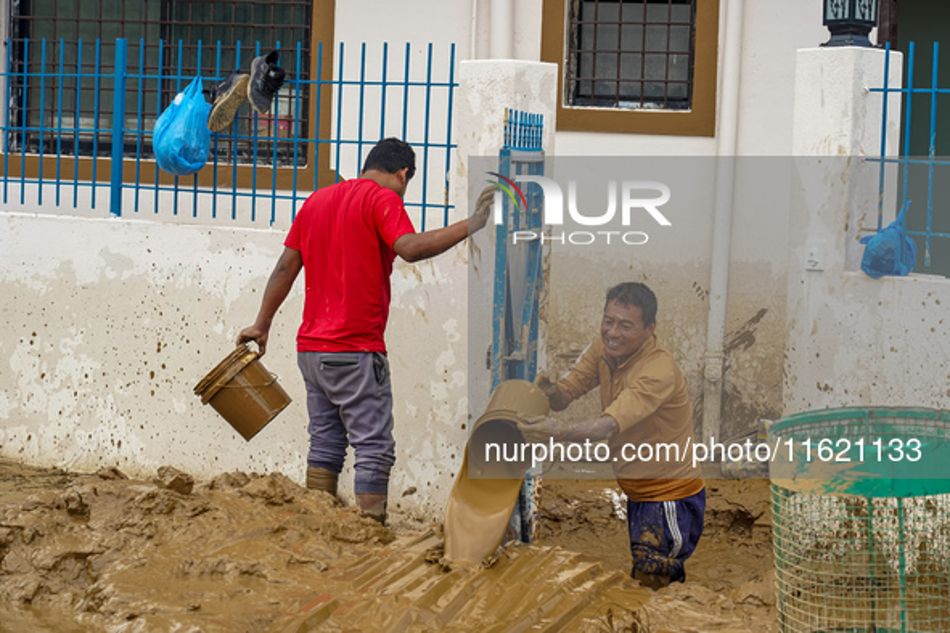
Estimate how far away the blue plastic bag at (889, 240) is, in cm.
608.2
